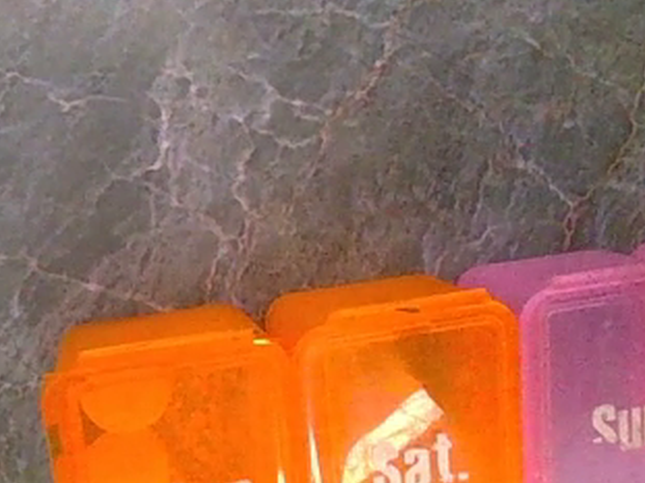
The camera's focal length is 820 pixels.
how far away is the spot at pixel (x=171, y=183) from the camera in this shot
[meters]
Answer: 0.110 meters
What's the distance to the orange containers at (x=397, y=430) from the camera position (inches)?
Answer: 4.0 inches
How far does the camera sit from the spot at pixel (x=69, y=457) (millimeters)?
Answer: 89 millimeters
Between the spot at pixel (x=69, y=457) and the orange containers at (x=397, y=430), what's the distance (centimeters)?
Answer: 3.9 centimeters
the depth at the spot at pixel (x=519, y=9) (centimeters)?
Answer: 12.3 centimeters
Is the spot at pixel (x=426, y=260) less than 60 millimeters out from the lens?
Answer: no
